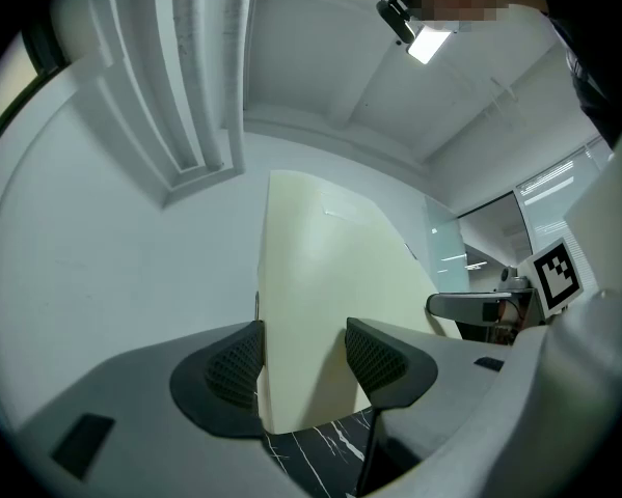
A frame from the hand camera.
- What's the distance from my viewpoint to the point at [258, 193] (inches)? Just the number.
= 45
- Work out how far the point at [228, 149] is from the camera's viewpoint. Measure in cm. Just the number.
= 119
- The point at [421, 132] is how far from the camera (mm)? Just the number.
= 1839
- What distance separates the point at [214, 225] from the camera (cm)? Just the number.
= 99
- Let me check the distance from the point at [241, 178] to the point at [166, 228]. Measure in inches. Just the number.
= 27
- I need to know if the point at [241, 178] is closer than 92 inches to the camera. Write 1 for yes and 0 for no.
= 1
